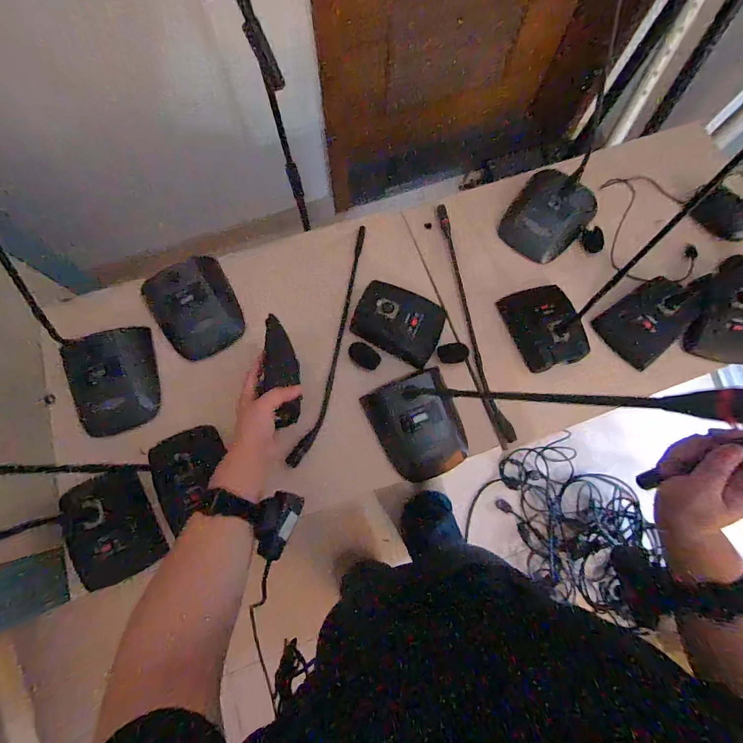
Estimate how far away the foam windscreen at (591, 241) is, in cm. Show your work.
Endpoints: (595, 226), (595, 254)
Real size ~ 4.7 cm
Apparent size = 254 - 226 = 28 px
Focal length ~ 370 px
Depth = focal length * real size / apparent size = 370 * 4.7 / 28 = 62.1 cm
